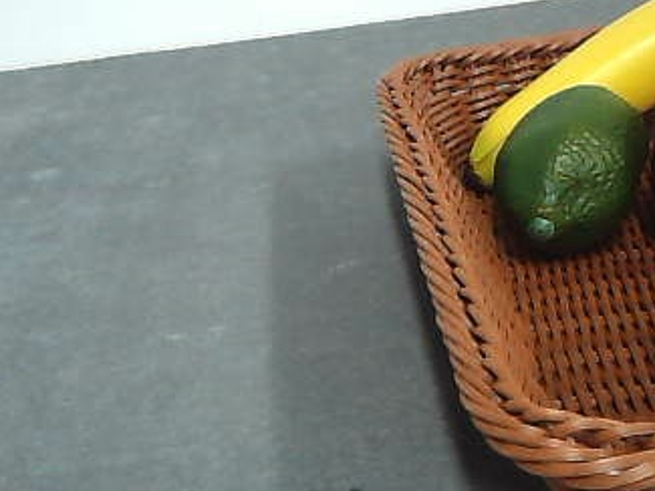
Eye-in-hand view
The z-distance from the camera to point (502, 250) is 37.3 cm.
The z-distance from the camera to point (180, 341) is 36.7 cm.
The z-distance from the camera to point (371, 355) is 34.3 cm.
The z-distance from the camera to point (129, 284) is 41.0 cm.
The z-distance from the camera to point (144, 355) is 36.1 cm.
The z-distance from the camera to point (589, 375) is 30.4 cm.
